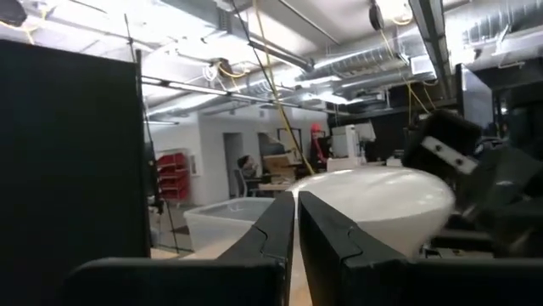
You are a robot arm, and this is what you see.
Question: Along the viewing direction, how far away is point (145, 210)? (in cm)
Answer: 112.8 centimeters

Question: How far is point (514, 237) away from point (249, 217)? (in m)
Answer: 1.088 meters

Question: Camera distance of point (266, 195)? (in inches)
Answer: 130.1 inches

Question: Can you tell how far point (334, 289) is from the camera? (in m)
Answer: 0.066 meters

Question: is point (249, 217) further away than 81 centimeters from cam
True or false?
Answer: true

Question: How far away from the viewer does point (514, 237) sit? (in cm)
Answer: 17.7 centimeters

